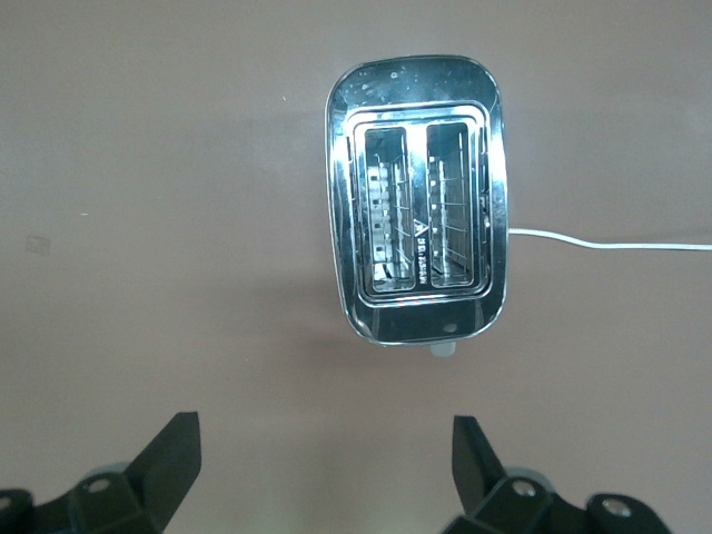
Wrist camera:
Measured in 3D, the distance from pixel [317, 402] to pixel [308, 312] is 128mm.
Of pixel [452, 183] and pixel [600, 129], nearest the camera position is pixel [452, 183].
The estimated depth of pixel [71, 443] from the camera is 593mm.
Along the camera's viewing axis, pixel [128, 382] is 580mm out.
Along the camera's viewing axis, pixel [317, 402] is 591mm out.
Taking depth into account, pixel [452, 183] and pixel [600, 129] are 268mm apart.
